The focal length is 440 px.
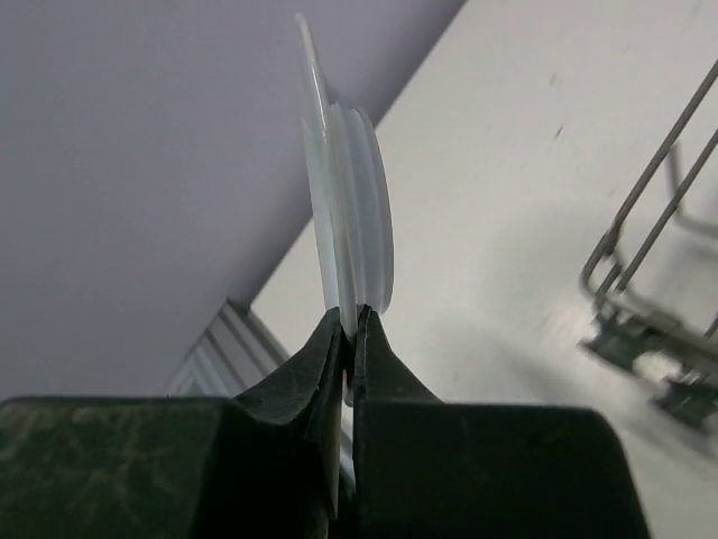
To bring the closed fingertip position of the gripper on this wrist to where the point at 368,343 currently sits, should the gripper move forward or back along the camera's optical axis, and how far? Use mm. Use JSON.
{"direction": "back", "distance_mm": 38}

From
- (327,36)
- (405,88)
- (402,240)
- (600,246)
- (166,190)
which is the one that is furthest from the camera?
(405,88)

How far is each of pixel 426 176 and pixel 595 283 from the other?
0.199 metres

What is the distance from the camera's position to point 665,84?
33.5cm

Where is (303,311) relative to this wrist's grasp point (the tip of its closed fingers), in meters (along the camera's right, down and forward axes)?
(-0.063, 0.029, 0.320)

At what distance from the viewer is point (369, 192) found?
0.443ft

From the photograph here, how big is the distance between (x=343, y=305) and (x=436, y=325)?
0.254 m

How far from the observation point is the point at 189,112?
1.453 feet

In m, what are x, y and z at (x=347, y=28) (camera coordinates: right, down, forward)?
(-0.024, -0.275, 0.506)

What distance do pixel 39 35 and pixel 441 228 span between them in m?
0.371

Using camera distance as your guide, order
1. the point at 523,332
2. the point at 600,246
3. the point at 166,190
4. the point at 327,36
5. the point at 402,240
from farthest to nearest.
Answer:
the point at 327,36 → the point at 166,190 → the point at 402,240 → the point at 523,332 → the point at 600,246

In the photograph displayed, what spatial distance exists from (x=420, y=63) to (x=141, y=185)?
0.376m

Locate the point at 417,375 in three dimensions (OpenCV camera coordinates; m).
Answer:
(0.040, 0.087, 0.353)

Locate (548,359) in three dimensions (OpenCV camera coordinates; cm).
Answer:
(12.4, 6.4, 30.3)

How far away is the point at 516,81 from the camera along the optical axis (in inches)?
16.86

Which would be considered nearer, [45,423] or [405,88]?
[45,423]

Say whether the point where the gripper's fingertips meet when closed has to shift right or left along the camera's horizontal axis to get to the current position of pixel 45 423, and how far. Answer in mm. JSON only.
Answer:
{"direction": "left", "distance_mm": 19}

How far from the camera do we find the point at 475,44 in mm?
487

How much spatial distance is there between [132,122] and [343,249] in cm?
39.6

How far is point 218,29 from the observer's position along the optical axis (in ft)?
1.407

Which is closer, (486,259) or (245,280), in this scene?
(486,259)

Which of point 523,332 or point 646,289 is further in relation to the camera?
point 523,332

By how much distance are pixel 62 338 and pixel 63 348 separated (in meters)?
0.013

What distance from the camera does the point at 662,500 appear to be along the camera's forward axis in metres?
0.237

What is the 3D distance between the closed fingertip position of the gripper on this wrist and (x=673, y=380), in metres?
0.182

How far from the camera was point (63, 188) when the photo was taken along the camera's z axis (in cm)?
40.3

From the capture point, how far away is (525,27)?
453mm
